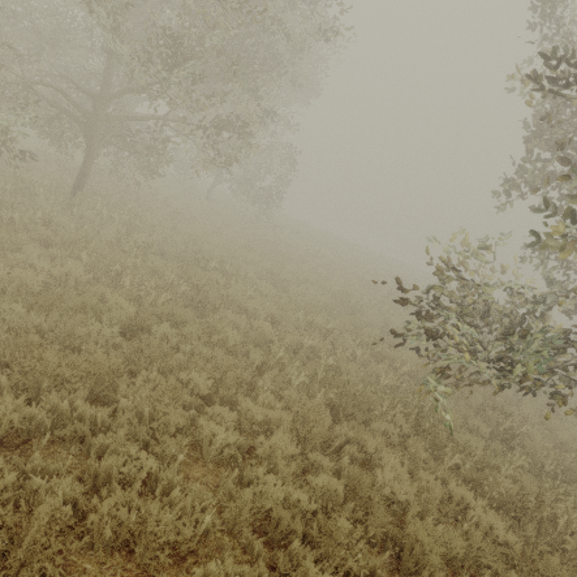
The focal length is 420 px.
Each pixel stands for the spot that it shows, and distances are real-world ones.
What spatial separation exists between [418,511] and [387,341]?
7.98m

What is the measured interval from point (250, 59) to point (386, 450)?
1413cm

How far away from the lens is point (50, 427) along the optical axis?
4840mm

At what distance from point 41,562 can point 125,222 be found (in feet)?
38.3

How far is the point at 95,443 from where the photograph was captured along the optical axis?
15.3 ft

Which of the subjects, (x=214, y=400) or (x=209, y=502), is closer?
(x=209, y=502)

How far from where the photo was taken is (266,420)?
6.40m

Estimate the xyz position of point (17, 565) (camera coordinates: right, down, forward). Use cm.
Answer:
(-213, 219, 314)

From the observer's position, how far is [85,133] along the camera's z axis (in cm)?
1356

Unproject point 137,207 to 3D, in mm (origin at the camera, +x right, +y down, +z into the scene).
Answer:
(-5504, -2892, 15358)

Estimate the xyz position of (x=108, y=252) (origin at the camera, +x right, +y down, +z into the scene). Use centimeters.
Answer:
(-459, -90, 1070)

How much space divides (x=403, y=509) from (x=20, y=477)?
5021 mm

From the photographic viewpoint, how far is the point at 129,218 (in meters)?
13.5

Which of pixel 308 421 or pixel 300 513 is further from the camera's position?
pixel 308 421

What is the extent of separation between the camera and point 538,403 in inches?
495

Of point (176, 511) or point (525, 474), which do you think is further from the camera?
point (525, 474)

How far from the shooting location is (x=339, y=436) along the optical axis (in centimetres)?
654

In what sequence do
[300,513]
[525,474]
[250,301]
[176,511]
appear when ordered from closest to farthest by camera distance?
[176,511], [300,513], [525,474], [250,301]

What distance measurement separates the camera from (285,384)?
7.59 meters

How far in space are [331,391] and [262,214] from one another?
20621mm

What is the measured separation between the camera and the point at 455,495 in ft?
20.5

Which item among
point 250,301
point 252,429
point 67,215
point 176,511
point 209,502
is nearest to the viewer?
point 176,511

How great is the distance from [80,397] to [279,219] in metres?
29.2
